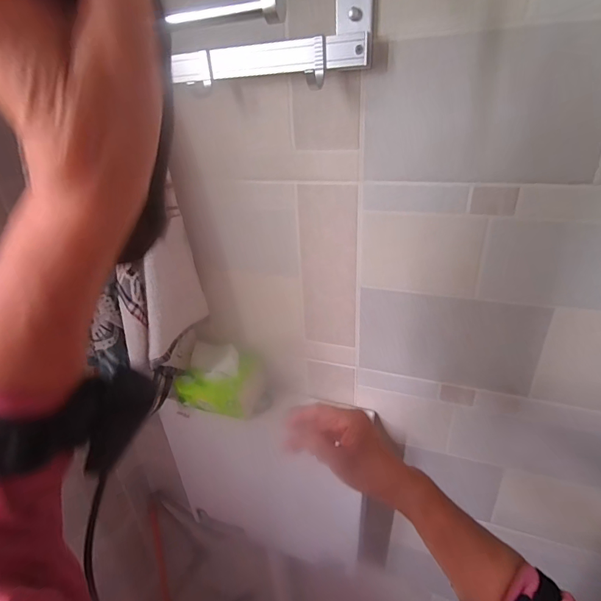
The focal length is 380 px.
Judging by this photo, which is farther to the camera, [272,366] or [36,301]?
[272,366]

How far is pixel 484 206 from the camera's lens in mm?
448

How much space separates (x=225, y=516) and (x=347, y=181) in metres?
0.783

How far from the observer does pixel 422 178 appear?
470 millimetres

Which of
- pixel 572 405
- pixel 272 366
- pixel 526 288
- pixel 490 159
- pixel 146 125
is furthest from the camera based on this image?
pixel 272 366

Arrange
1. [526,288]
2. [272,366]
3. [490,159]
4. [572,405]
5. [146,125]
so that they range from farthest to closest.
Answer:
[272,366]
[572,405]
[526,288]
[490,159]
[146,125]

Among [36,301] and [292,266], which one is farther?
[292,266]

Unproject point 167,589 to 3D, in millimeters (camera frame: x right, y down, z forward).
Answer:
(-396, 858, 1119)

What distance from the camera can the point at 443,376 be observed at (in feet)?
1.914

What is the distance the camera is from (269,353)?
0.674 metres

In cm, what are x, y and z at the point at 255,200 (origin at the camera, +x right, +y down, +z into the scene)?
(-6.8, -14.8, 56.0)

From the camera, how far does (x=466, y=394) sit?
1.930ft

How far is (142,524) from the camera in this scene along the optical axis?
3.493 ft

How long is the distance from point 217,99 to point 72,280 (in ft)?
1.293

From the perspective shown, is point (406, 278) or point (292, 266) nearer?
point (406, 278)

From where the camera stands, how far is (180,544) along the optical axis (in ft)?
3.792

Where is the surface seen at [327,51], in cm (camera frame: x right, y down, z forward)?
(2.9, -27.0, 40.8)

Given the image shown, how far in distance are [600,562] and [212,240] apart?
2.775ft

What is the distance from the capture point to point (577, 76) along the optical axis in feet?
1.206

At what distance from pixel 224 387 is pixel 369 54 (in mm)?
516

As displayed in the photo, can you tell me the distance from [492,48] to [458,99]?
52 mm

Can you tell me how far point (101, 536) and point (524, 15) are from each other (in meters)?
1.284

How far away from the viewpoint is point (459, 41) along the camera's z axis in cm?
38.8
